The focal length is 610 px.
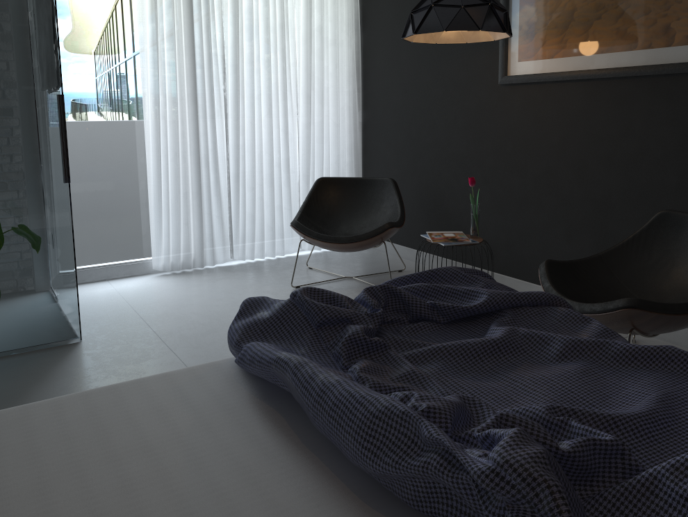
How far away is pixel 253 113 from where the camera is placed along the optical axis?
4654 mm

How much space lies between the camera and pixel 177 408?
1.57 m

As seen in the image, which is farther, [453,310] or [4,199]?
[4,199]

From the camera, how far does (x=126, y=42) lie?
166 inches

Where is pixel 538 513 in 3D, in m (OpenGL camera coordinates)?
(0.26, -0.34, -0.84)

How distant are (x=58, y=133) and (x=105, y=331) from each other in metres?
1.09

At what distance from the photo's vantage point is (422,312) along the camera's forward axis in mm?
1817

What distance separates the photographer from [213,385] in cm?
170

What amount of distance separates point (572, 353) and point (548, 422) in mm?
367

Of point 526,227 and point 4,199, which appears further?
point 526,227

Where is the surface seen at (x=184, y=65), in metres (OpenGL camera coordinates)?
(-1.16, 1.41, -4.38)

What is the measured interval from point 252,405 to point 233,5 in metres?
3.65

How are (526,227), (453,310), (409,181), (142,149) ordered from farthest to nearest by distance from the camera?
1. (409,181)
2. (142,149)
3. (526,227)
4. (453,310)

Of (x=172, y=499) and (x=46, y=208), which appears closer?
(x=172, y=499)

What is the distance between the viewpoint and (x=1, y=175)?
2908 millimetres

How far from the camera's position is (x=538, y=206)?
147 inches

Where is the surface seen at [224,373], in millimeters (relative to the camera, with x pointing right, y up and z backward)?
(-338, -323, -1775)

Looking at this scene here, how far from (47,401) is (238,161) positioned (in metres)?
3.24

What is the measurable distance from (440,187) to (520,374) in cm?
307

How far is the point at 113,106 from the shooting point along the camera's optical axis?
427 cm

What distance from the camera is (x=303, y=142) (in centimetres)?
499

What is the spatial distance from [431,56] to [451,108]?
0.44 m

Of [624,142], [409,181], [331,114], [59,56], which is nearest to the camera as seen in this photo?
[59,56]
